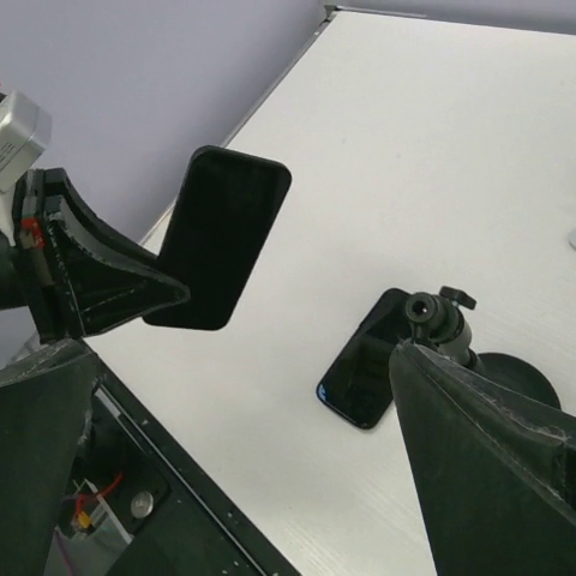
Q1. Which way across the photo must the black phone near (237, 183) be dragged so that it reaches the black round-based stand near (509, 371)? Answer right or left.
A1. Right.

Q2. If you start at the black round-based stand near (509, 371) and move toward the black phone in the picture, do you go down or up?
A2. Up.

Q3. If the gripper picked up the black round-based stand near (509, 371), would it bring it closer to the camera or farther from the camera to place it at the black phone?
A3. Closer.

